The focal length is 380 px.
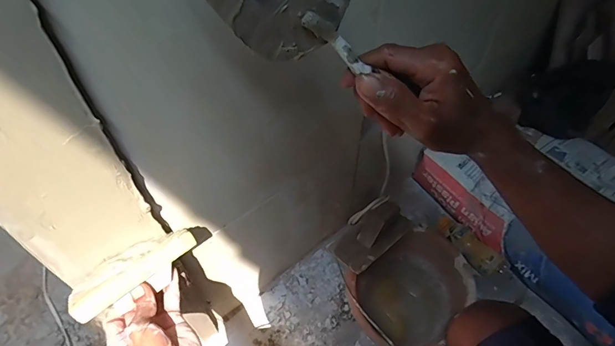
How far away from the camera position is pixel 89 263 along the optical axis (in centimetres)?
44.1

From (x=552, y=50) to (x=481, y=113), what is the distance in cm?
87.0

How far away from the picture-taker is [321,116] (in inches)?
24.74

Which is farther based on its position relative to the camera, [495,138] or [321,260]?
[321,260]

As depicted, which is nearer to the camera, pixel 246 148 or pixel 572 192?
pixel 572 192

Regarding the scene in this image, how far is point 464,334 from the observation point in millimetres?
437

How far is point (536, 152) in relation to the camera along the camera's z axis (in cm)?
34.0

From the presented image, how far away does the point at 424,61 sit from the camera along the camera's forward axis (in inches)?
11.34

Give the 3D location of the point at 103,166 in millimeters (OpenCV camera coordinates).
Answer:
(-201, -6, 372)

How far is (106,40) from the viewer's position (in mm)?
323

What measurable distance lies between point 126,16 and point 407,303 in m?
0.672

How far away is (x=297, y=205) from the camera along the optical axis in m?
0.746

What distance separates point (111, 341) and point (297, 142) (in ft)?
1.247

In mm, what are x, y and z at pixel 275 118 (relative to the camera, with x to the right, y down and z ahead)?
(-47, -80, 552)

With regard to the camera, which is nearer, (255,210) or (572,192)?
(572,192)

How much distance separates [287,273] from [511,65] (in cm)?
75.1

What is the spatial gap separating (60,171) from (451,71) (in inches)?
13.76

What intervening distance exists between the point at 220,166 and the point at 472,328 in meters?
0.380

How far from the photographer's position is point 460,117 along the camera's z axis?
29.3cm

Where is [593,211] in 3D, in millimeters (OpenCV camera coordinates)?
(254, 34, 336)

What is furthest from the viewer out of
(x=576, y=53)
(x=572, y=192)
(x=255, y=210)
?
(x=576, y=53)

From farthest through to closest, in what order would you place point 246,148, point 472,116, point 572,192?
1. point 246,148
2. point 572,192
3. point 472,116

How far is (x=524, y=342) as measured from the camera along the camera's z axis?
0.396m
